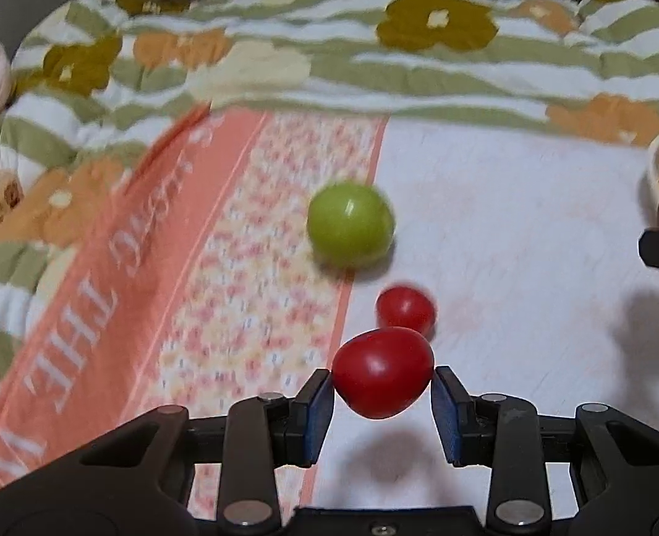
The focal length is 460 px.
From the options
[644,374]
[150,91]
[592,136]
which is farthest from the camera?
[150,91]

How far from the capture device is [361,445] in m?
0.22

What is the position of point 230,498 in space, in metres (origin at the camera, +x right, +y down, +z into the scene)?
(-0.017, 0.037, 0.067)

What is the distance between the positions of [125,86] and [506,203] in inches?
34.60

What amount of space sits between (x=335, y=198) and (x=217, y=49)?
81.9 cm

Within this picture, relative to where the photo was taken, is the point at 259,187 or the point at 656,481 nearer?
the point at 656,481

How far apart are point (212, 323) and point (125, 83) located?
83.3 centimetres

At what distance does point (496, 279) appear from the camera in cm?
27.2

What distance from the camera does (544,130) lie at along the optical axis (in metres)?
0.65

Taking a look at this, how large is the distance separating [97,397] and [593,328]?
0.950 ft

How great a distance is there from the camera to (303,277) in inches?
11.41

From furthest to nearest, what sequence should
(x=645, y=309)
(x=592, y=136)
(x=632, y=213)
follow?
(x=592, y=136) → (x=632, y=213) → (x=645, y=309)

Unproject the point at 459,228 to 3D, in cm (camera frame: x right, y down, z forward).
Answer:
(8.7, -2.7, 30.2)

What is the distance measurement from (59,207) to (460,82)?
71.9 centimetres

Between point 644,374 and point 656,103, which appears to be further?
point 656,103

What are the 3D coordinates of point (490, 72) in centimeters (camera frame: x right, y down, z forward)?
(28.9, -36.4, 76.2)

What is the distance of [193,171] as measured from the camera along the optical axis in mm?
366

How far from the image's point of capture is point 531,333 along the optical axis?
0.801 ft

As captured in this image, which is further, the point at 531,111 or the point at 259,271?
the point at 531,111

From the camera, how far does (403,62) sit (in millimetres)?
805

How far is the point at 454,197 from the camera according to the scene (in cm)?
32.1

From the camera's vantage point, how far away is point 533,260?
0.28 meters

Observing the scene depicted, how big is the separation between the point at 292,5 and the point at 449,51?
0.47 meters
